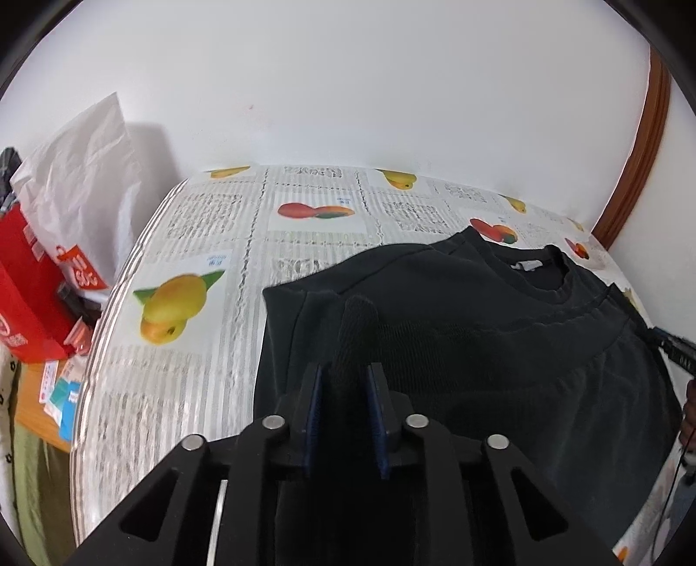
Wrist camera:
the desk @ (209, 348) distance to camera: 16 cm
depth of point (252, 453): 6 cm
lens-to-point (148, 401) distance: 13 cm
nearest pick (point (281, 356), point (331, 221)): point (281, 356)
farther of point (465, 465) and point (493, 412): point (493, 412)
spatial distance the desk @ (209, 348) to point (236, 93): 32 cm
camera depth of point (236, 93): 25 cm
